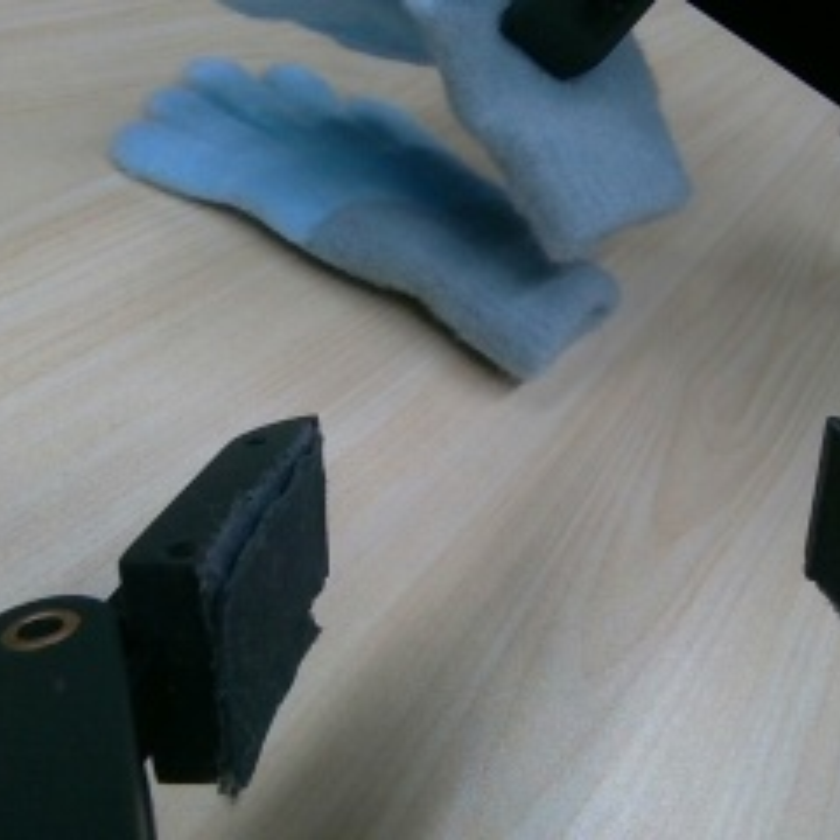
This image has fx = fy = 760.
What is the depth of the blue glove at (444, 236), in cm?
20.8
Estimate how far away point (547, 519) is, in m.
0.170
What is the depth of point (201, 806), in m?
0.107
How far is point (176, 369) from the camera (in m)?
0.159
